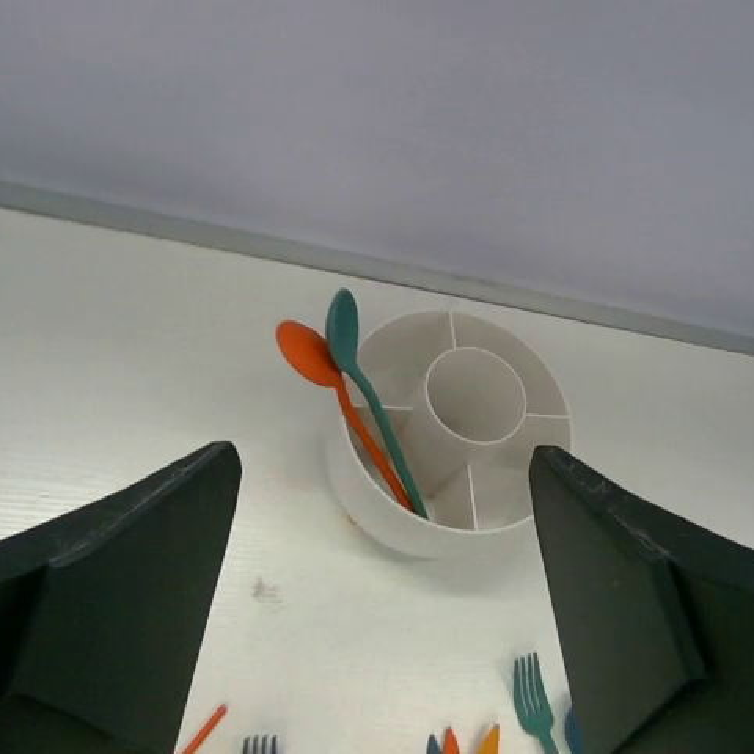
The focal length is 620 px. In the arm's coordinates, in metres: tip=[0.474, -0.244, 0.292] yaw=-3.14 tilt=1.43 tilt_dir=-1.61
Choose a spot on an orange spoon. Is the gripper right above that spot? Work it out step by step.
Orange spoon: pixel (303, 354)
Going straight down, the gripper lands at: (264, 633)
Error right in the picture ≈ -0.007 m, ignoring height (the point only appears right of the landing spot because of the viewpoint)
Error up in the picture ≈ 0.121 m
Picture right, in the arm's axes = (cos(yaw), sin(yaw)) = (cos(-3.14), sin(-3.14)) = (-1.000, -0.002)
Picture up, in the arm's axes = (-sin(yaw), cos(yaw)) = (0.002, -1.000)
Move = error right × picture right + error up × picture up = -0.007 × (-1.000, -0.002) + 0.121 × (0.002, -1.000) = (0.007, -0.121) m
New position = tip + move = (0.474, -0.244) + (0.007, -0.121) = (0.481, -0.365) m
Length of the move = √(0.007² + (-0.121)²) = 0.121 m
Lined up (within 0.02 m)? 0.121 ≥ 0.02, so no
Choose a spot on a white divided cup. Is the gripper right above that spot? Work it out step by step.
White divided cup: pixel (429, 525)
Going straight down, the gripper lands at: (264, 633)
Error right in the picture ≈ 0.072 m
Error up in the picture ≈ 0.044 m
Picture right, in the arm's axes = (cos(yaw), sin(yaw)) = (cos(-3.14), sin(-3.14)) = (-1.000, -0.002)
Picture up, in the arm's axes = (-sin(yaw), cos(yaw)) = (0.002, -1.000)
Move = error right × picture right + error up × picture up = 0.072 × (-1.000, -0.002) + 0.044 × (0.002, -1.000) = (-0.072, -0.044) m
New position = tip + move = (0.474, -0.244) + (-0.072, -0.044) = (0.402, -0.288) m
Length of the move = √((-0.072)² + (-0.044)²) = 0.084 m
Lined up (within 0.02 m)? 0.084 ≥ 0.02, so no
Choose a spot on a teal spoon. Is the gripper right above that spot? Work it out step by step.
Teal spoon: pixel (347, 324)
Going straight down, the gripper lands at: (264, 633)
Error right in the picture ≈ 0.013 m
Error up in the picture ≈ 0.135 m
Picture right, in the arm's axes = (cos(yaw), sin(yaw)) = (cos(-3.14), sin(-3.14)) = (-1.000, -0.002)
Picture up, in the arm's axes = (-sin(yaw), cos(yaw)) = (0.002, -1.000)
Move = error right × picture right + error up × picture up = 0.013 × (-1.000, -0.002) + 0.135 × (0.002, -1.000) = (-0.013, -0.135) m
New position = tip + move = (0.474, -0.244) + (-0.013, -0.135) = (0.461, -0.379) m
Length of the move = √((-0.013)² + (-0.135)²) = 0.136 m
Lined up (within 0.02 m)? 0.136 ≥ 0.02, so no
